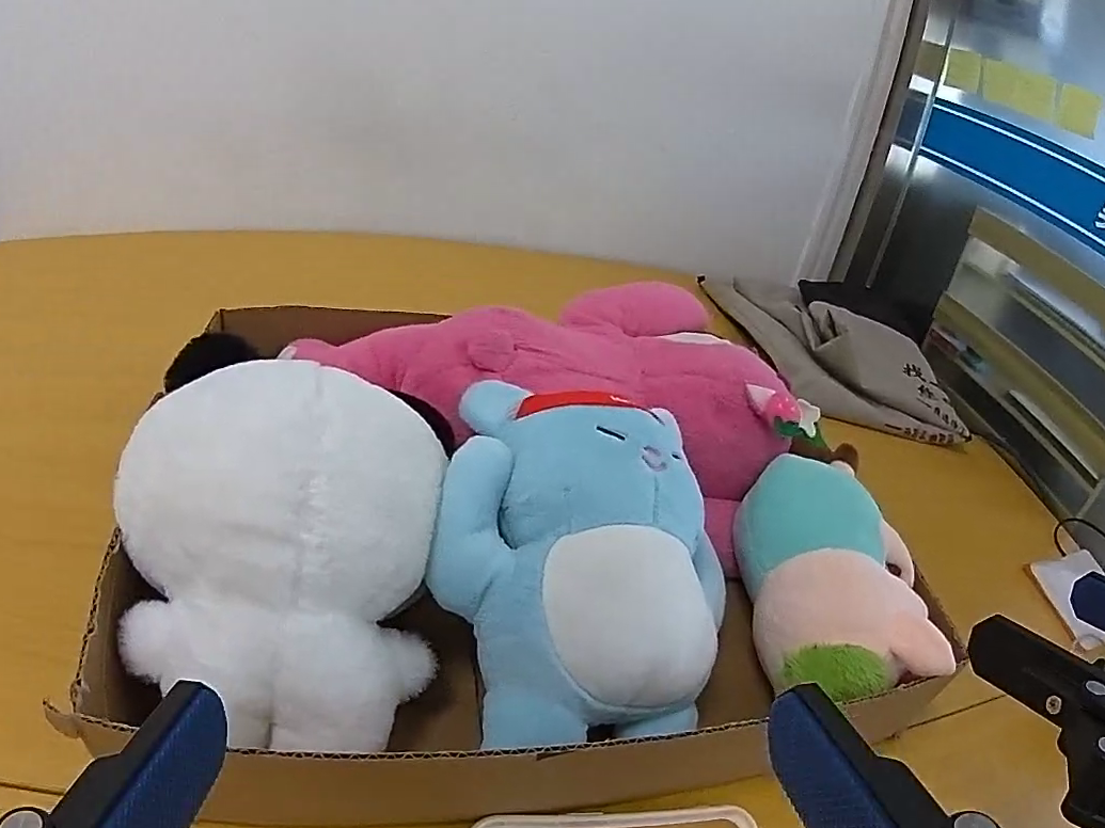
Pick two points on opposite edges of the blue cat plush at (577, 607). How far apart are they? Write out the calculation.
Physical span ≈ 15.6 cm
Endpoints: (558, 393), (589, 726)
Apparent span = √((589 - 558)² + (726 - 393)²) = 334 px
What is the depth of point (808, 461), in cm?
37.0
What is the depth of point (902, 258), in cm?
90.2
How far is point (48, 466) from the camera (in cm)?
38.9
